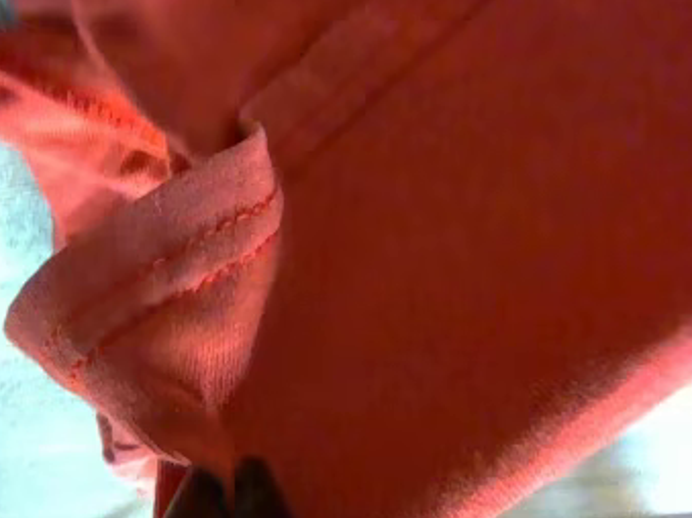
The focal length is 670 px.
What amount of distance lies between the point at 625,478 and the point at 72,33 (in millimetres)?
310

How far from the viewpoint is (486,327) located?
156mm

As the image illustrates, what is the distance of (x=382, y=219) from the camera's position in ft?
0.503

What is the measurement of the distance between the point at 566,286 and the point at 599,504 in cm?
23.6

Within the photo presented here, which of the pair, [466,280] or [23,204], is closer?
[466,280]

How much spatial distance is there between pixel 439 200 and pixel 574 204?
0.032 metres

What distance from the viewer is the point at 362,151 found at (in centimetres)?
15.3

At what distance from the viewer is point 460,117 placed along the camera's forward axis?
0.154 meters

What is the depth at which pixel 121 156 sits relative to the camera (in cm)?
15.8

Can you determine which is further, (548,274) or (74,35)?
(548,274)

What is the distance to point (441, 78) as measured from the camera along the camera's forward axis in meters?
0.152

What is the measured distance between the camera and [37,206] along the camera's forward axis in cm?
18.4

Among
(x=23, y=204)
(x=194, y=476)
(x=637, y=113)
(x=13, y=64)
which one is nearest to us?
(x=194, y=476)

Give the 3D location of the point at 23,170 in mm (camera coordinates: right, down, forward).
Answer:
(-90, -25, 174)

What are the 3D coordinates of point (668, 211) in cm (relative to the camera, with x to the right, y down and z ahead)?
(7.4, -1.1, 16.7)

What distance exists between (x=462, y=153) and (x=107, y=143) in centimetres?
8.4

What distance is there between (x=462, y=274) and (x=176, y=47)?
0.081 metres

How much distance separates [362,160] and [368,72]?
0.019 meters

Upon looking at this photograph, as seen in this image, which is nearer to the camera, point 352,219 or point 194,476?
point 194,476

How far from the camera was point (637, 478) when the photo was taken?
33.3 centimetres

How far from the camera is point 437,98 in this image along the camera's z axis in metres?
0.153

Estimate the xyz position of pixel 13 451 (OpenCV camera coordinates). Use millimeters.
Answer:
(-152, 89, 282)

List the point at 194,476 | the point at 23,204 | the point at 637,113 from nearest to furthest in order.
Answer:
1. the point at 194,476
2. the point at 637,113
3. the point at 23,204
